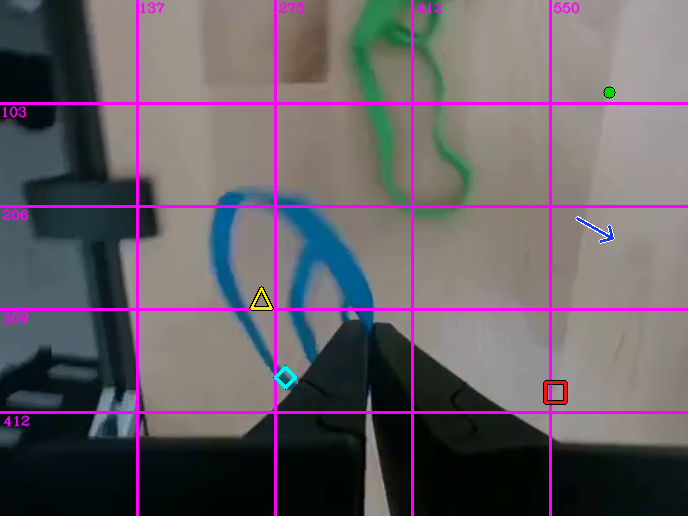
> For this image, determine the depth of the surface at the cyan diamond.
Somewhere near 205 mm.
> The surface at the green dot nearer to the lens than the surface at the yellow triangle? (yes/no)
Yes.
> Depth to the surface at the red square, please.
Somewhere near 190 mm.
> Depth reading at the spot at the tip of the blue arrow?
I'd estimate 170 mm.
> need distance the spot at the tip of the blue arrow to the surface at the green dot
Approximately 51 mm.
